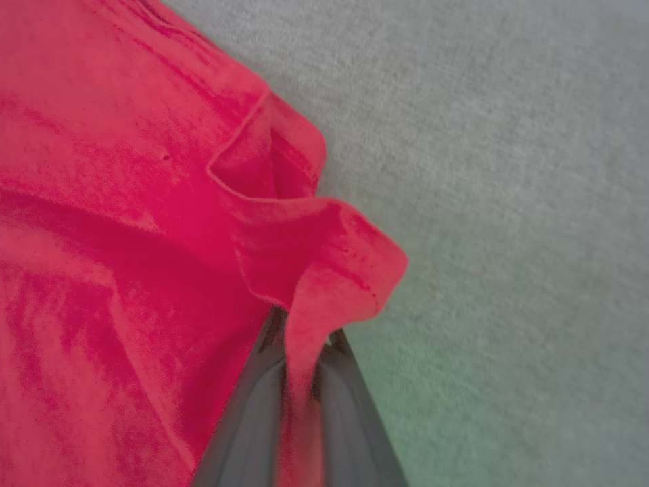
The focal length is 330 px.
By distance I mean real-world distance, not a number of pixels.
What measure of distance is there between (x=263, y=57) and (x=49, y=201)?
11.2 cm

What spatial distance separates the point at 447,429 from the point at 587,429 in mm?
62

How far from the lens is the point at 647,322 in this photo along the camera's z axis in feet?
0.499

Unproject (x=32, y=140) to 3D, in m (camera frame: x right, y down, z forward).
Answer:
(-0.129, -0.046, 0.134)

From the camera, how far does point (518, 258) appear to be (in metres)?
0.147

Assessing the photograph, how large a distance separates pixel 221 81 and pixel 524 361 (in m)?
0.173

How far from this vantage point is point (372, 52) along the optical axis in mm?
152

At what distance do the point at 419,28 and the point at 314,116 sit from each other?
2.64 inches

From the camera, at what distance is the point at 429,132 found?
5.89 inches

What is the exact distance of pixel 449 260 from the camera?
0.473 ft

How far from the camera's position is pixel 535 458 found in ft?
0.467

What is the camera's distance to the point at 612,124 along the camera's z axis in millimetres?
160

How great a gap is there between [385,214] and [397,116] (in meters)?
0.044

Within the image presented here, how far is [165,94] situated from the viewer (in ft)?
0.473

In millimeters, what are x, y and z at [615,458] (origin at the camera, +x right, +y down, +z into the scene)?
(125, 92, 146)

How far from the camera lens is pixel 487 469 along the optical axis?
14.0 cm

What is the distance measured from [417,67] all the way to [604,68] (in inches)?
3.60

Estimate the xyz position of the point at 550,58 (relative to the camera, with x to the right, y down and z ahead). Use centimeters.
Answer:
(10.5, -8.6, 16.1)
